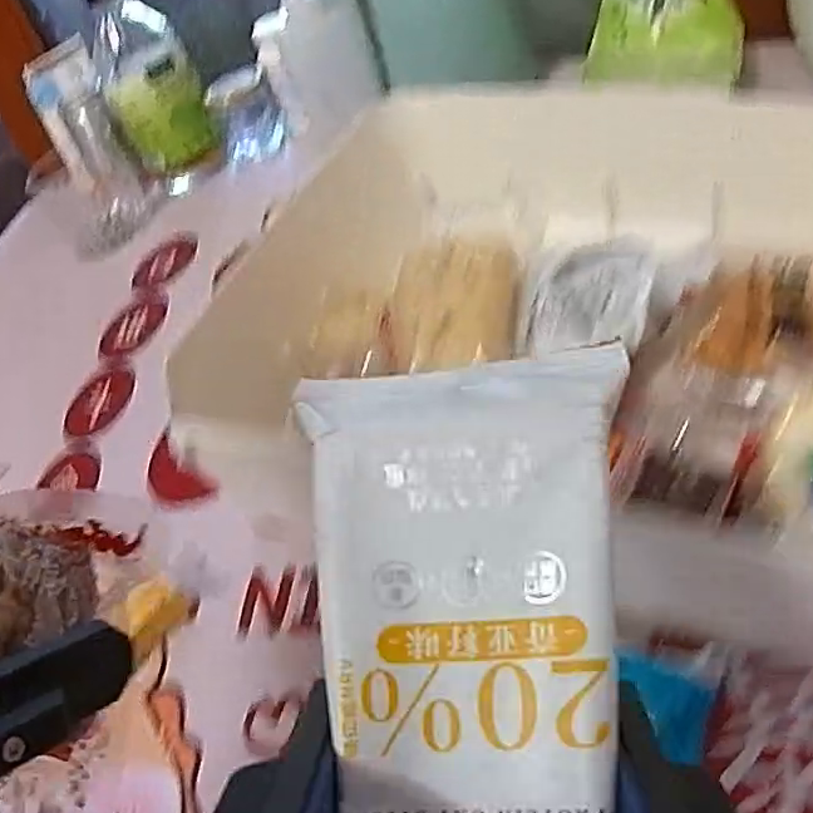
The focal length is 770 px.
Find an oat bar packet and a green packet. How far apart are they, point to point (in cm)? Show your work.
Oat bar packet: at (458, 489), depth ≈ 10.3 cm
Green packet: at (660, 30), depth ≈ 41.7 cm
Difference across the image ≈ 32.6 cm
Depth difference = 41.7 − 10.3 = 31.4 cm
Distance = √(difference across the image² + depth difference²) = √(32.6² + 31.4²) = 45.3 cm
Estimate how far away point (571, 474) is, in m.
0.102
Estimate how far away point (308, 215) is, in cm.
36.2
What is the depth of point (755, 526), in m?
0.247
